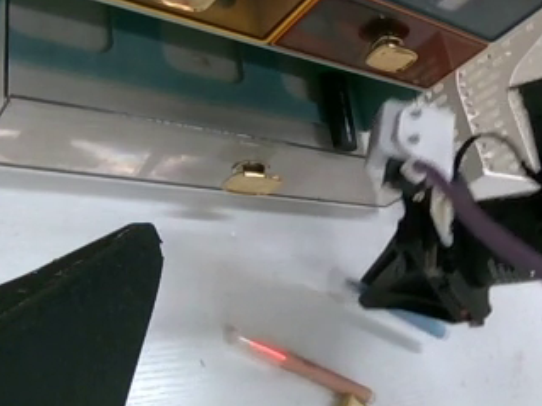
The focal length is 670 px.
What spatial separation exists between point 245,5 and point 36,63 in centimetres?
14.2

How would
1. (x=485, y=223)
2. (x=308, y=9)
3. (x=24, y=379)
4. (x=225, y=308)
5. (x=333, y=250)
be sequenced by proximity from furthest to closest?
(x=333, y=250) → (x=225, y=308) → (x=308, y=9) → (x=485, y=223) → (x=24, y=379)

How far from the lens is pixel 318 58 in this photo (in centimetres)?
48.0

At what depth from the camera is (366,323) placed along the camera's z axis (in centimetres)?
51.9

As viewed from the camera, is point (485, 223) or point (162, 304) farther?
point (162, 304)

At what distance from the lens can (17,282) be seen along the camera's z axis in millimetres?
115

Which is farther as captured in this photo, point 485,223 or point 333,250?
point 333,250

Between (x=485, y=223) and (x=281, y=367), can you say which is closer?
(x=485, y=223)

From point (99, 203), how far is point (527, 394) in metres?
0.41

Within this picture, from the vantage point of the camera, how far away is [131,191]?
0.45 meters

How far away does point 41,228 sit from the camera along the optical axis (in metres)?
0.41

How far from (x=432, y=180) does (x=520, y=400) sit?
321 mm

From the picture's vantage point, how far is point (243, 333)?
17.93 inches

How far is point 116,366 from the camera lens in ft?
0.45

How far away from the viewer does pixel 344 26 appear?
0.45 metres

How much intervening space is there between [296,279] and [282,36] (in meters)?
0.18

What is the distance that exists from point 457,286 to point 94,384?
1.005ft

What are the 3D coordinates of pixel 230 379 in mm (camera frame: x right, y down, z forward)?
(-24, 111, 436)

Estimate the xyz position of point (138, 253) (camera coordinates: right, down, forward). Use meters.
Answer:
(-0.027, 0.011, 0.148)

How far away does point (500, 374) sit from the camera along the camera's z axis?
58.2 cm

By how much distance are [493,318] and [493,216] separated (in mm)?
256

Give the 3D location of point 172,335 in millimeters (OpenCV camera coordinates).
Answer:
(-59, 81, 428)

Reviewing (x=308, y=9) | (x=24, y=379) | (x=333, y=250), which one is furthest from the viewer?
(x=333, y=250)
